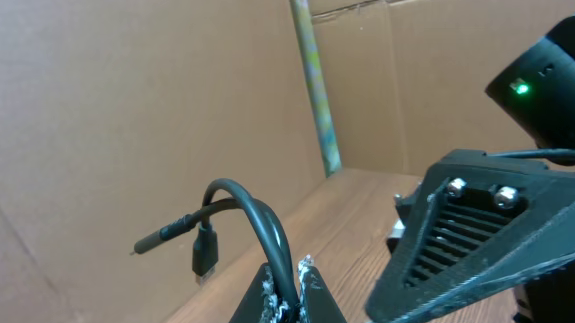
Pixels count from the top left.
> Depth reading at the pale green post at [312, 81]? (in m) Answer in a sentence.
I'd say 0.897 m.
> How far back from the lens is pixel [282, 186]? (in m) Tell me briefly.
Approximately 0.833 m.
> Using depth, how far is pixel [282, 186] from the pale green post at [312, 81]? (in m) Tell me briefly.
~0.302 m
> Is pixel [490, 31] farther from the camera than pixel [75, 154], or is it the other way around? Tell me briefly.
Pixel [490, 31], by depth.
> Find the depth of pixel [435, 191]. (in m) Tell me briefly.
Close to 0.129 m.
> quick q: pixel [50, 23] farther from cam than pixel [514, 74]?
Yes
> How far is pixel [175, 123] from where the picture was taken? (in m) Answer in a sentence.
It's 0.610 m away.
